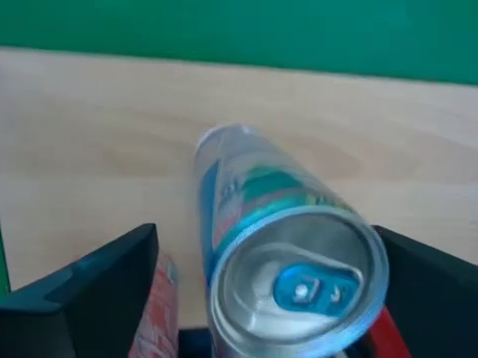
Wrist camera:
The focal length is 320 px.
| the upright blue can at <285, 253> distance from lens | 8.4cm. |
| sideways offset of the upright blue can at <285, 253> from fingertips | Right 0.4cm. |
